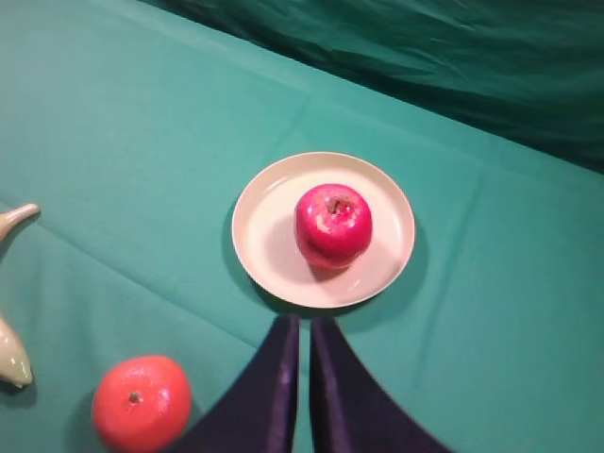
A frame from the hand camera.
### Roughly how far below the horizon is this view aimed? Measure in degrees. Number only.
59

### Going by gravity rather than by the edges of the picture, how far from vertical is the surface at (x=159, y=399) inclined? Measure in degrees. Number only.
66

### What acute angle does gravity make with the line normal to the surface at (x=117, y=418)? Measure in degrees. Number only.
13

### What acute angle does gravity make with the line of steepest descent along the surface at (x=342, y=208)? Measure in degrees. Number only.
85

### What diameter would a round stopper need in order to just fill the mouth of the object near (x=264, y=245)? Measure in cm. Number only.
18

